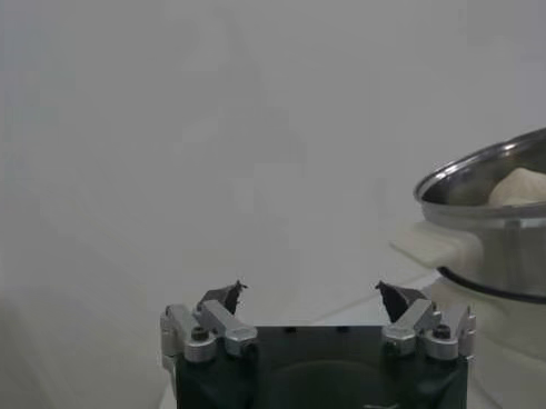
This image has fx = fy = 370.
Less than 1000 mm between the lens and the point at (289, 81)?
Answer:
yes
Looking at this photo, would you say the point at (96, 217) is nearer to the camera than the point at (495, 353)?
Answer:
no
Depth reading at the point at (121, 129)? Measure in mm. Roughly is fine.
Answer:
roughly 573 mm
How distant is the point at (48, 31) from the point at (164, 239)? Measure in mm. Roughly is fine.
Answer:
roughly 347 mm
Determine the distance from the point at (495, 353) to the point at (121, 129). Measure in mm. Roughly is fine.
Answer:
roughly 559 mm
